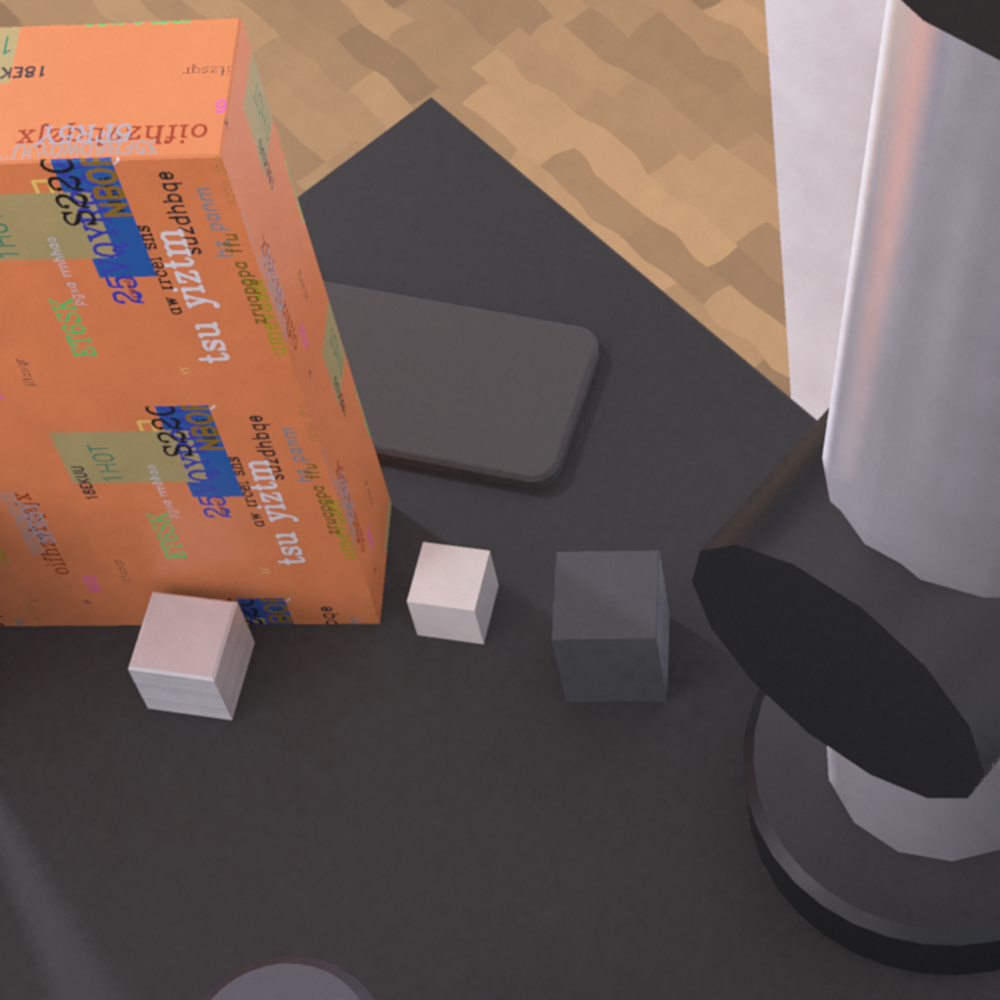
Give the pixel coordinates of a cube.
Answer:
[192,655]

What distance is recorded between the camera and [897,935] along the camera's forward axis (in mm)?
923

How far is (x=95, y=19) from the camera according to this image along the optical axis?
7.906ft

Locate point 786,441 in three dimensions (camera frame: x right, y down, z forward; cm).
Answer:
(11.2, -2.3, 106.8)

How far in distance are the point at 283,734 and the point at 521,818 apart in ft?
0.324

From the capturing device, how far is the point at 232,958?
0.984 m

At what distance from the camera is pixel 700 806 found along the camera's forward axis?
0.992 metres

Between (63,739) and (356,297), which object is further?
(356,297)

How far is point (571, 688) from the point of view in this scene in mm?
1011

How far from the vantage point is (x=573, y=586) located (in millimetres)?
989

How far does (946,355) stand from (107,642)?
483 millimetres

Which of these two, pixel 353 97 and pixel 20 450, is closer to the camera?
pixel 20 450

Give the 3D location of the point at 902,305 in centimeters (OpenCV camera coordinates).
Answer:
(9.7, -4.7, 66.0)

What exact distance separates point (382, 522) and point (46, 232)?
0.250 metres

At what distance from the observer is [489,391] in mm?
1089

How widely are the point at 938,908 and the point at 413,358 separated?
0.322 metres

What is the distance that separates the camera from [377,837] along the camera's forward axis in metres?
1.001

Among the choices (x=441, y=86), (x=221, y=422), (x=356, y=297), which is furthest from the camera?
(x=441, y=86)
